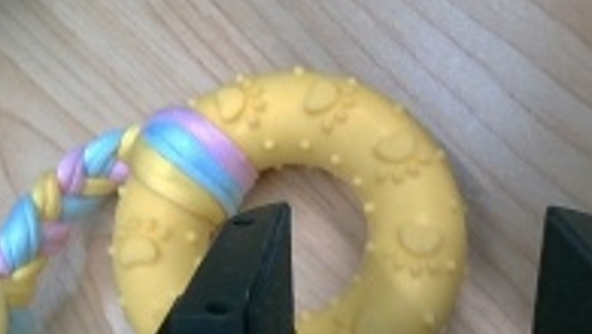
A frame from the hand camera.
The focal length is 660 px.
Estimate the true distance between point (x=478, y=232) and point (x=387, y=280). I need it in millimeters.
Around 30 mm
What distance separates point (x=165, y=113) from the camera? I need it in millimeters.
Around 134 mm
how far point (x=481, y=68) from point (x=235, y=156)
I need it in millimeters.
Around 60 mm
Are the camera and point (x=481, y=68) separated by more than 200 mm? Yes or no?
No
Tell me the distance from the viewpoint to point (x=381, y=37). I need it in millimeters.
Around 158 mm
